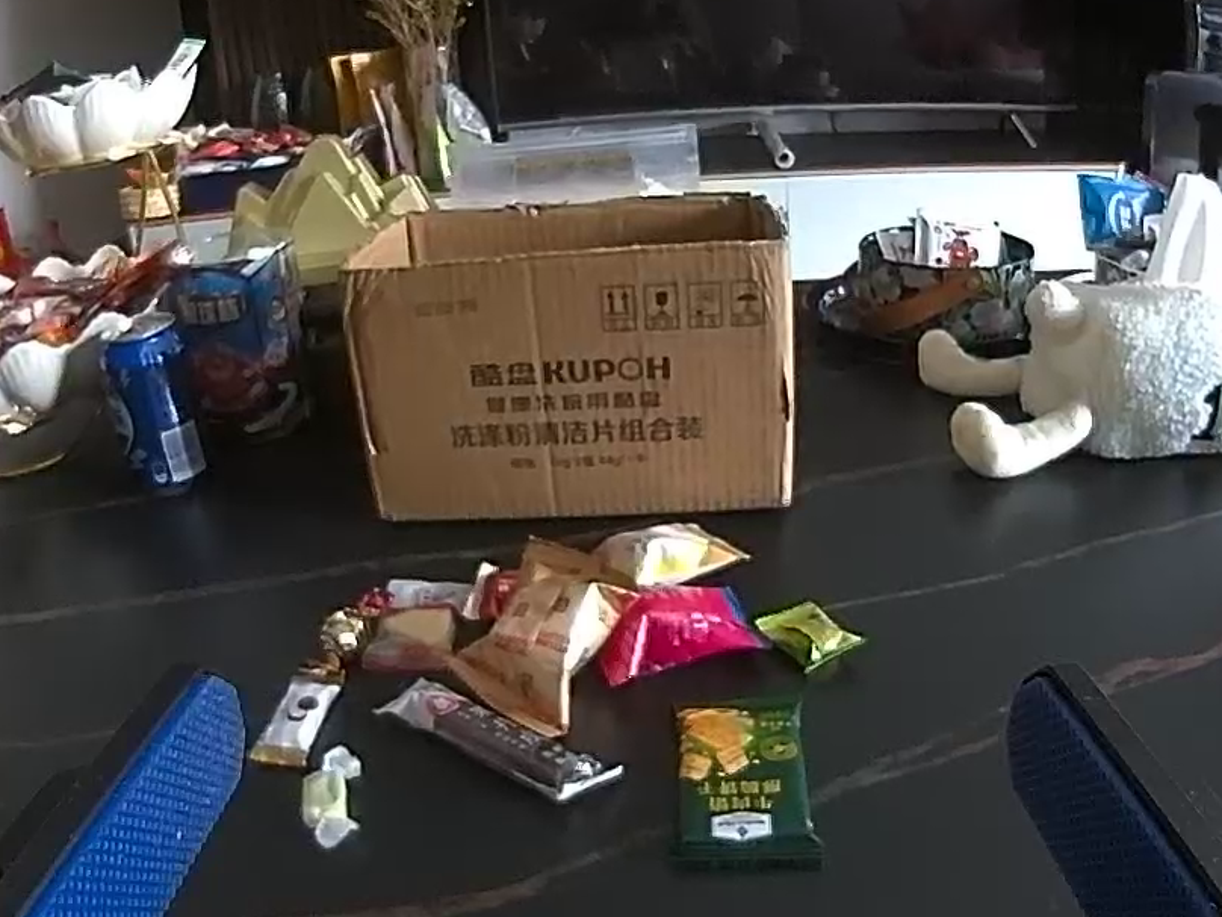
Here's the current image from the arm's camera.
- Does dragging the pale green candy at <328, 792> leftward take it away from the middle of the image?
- Yes.
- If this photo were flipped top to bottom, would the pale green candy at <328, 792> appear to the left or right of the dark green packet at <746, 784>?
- Left.
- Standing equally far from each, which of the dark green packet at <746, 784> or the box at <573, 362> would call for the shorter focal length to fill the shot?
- The box.
